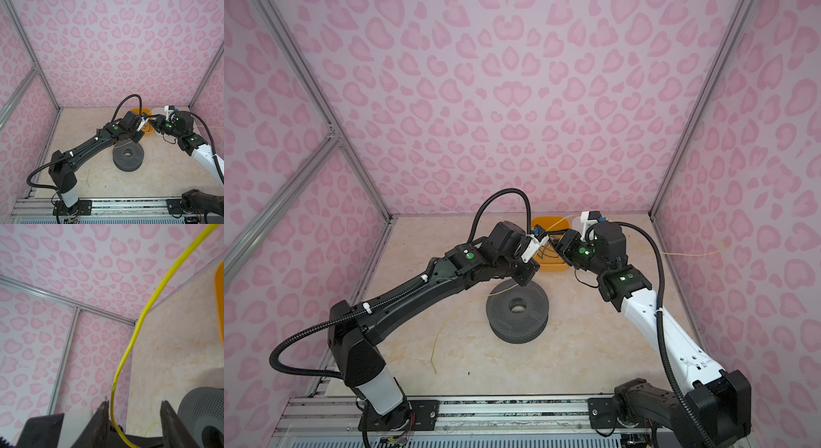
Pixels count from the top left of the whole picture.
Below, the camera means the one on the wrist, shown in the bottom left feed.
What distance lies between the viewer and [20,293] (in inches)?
30.88

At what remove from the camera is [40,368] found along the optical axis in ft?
2.41

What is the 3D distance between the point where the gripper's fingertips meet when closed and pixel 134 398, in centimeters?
64.5

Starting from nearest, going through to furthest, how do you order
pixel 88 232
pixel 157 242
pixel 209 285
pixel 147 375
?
1. pixel 209 285
2. pixel 157 242
3. pixel 88 232
4. pixel 147 375

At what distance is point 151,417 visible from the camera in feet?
1.65

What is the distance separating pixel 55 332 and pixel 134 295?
1.616 ft

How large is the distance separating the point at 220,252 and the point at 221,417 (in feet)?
1.51

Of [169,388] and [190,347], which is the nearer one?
[190,347]

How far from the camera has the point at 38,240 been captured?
519mm

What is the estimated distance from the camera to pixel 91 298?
30.51 inches

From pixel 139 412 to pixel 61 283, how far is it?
0.73m

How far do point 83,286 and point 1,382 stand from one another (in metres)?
0.57

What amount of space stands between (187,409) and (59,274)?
2.365 ft

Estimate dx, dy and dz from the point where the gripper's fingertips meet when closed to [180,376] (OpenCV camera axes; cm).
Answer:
(22.6, 8.4, 31.3)

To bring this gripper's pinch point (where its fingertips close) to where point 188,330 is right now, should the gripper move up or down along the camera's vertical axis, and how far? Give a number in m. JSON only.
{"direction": "up", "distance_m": 0.069}

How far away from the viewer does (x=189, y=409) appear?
0.920 ft

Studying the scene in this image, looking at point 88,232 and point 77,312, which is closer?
point 88,232

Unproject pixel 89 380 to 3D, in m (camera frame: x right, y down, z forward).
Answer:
(-0.125, 0.248, 0.788)

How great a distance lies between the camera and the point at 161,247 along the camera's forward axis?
0.40 metres

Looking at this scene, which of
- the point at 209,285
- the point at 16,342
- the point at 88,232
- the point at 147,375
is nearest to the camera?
the point at 209,285

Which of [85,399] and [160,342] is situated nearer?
[160,342]

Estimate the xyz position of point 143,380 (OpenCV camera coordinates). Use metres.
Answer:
(0.166, 0.215, 0.619)

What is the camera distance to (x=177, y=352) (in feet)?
1.44

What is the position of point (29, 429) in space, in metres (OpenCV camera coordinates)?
(-0.053, 0.058, 0.093)

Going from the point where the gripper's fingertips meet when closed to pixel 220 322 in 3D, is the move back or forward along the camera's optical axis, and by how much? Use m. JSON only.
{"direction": "forward", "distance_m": 0.157}

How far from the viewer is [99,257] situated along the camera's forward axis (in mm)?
509

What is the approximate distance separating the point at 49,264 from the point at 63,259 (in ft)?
0.28
